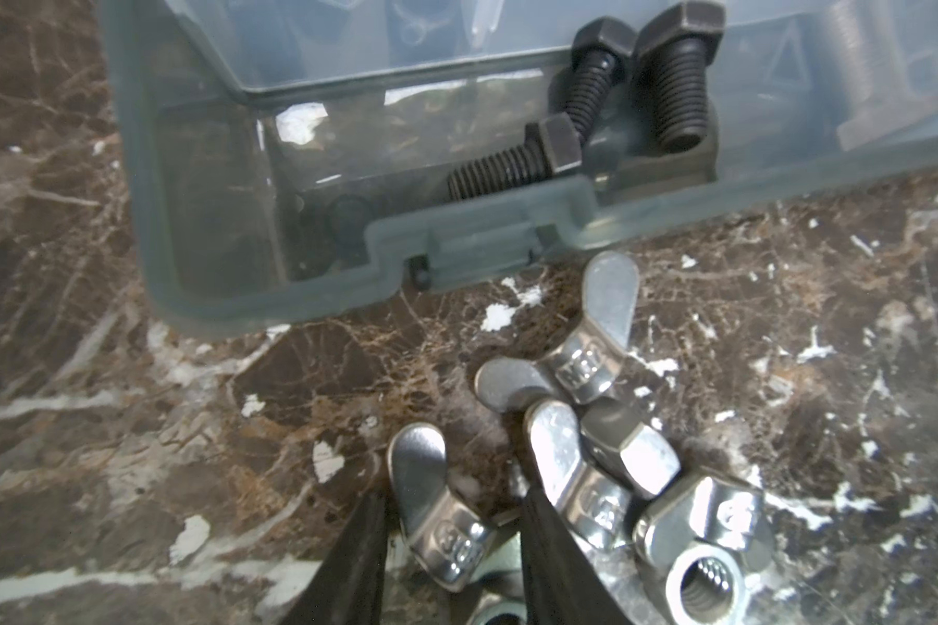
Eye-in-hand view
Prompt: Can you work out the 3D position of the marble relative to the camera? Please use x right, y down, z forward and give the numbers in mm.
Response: (-87, 29, 94)

